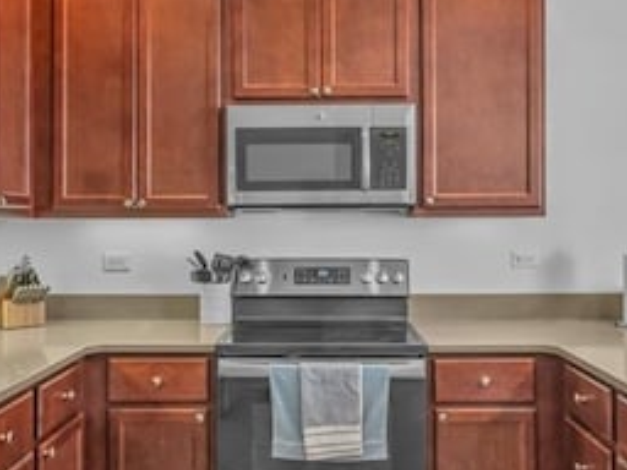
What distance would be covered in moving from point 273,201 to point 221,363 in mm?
700

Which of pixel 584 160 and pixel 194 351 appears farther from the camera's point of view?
pixel 584 160

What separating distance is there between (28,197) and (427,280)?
171 centimetres

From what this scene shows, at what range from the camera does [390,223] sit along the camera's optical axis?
11.1ft

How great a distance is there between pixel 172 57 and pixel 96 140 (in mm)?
466

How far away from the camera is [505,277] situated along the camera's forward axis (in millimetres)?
3404

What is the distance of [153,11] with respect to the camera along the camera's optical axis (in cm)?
314

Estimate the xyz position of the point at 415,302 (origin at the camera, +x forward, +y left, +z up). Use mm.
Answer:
(3384, -450, -293)

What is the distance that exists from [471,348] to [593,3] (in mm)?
1687

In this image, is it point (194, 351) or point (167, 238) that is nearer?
point (194, 351)

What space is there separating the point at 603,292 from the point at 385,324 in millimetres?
985

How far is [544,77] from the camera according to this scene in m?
3.25

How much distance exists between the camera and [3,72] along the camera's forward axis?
2792 millimetres

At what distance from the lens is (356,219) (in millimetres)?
3400

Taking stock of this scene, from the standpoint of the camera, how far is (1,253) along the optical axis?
3413 millimetres

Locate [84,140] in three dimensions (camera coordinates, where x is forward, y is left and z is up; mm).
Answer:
(3156, 946, 394)

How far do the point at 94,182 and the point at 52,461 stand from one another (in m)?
1.16

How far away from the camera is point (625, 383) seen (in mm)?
2204

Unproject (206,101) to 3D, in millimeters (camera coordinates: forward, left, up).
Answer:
(3135, 438, 554)

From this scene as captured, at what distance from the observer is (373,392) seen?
271 centimetres
